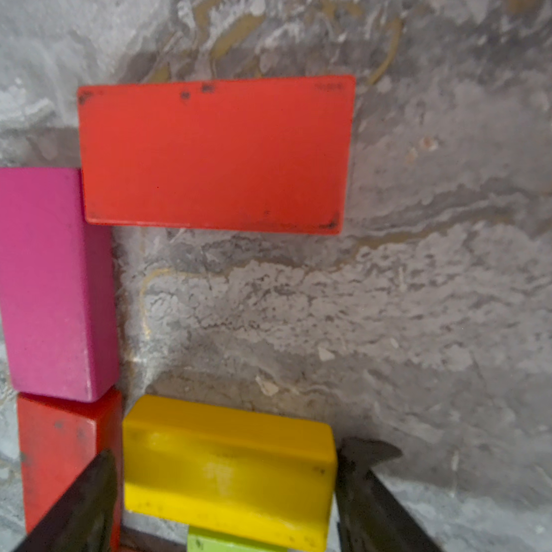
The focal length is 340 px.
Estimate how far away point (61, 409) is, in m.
0.099
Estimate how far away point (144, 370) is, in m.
0.107
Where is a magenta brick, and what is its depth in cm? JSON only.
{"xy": [49, 250], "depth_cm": 8.6}
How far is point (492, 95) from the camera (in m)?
0.072
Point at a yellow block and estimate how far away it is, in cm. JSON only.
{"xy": [225, 470], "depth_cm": 8.8}
